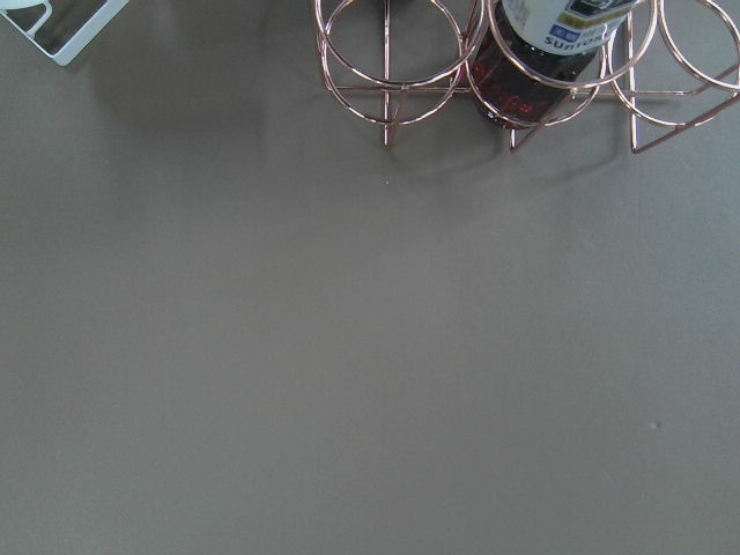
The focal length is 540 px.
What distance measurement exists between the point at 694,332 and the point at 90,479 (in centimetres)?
43.9

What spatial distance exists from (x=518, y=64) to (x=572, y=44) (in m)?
0.028

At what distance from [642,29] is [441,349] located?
28.0 centimetres

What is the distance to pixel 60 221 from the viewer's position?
0.376 metres

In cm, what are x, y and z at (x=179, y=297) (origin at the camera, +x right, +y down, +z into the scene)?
(-13.4, 1.2, 37.7)

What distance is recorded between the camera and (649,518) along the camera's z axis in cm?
38.1

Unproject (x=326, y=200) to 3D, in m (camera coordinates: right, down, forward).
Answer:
(-0.031, -0.057, 0.383)

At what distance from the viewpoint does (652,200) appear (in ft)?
1.282

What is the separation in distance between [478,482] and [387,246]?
178mm

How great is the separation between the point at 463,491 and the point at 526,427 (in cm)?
6.4

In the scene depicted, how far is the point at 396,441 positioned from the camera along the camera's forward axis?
14.87 inches

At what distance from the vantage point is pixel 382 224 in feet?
1.258

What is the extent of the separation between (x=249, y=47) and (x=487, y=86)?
17.3 cm

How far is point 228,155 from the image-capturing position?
1.253ft

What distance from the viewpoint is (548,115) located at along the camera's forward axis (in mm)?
348

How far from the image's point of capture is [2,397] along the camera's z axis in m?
0.371

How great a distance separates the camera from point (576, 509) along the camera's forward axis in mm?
380

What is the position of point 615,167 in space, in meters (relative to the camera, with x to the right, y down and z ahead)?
(0.178, -0.083, 0.391)
